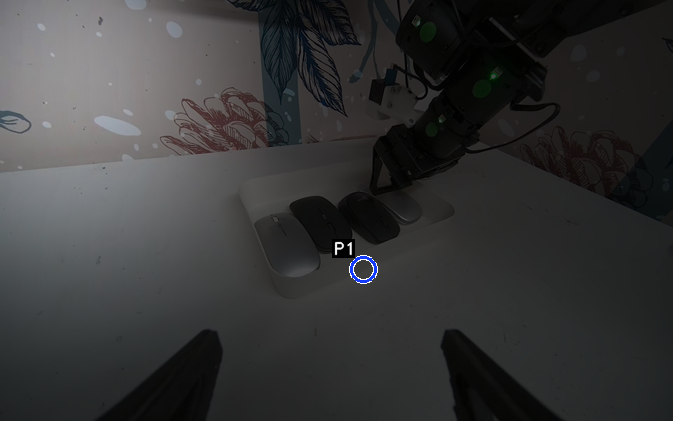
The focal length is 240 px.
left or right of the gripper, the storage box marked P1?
Right.
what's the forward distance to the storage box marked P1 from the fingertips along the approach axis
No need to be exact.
16 centimeters.
